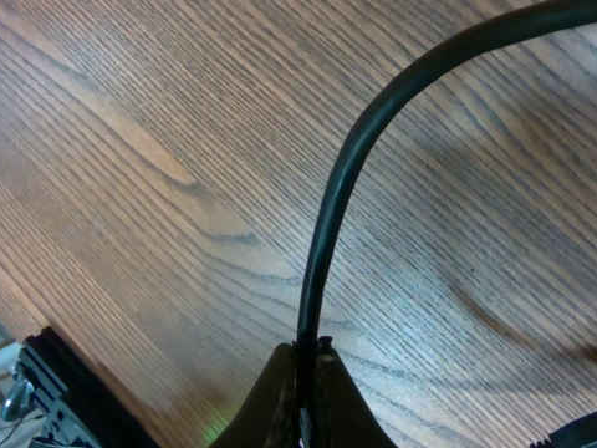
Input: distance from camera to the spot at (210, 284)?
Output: 224 mm, roughly.
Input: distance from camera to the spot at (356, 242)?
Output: 173 mm, roughly.
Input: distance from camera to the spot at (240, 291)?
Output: 215 mm, roughly.
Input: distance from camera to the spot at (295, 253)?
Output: 190 mm, roughly.
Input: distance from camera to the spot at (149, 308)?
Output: 256 mm, roughly.
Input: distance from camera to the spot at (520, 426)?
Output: 163 mm, roughly.
